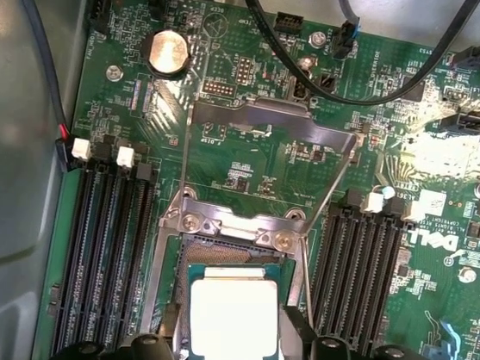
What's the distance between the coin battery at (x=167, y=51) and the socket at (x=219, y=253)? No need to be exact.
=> 100 millimeters
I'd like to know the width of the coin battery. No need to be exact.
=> 22 millimeters
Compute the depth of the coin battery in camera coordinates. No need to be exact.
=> 161 millimeters
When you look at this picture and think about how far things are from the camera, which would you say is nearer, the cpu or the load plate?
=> the load plate
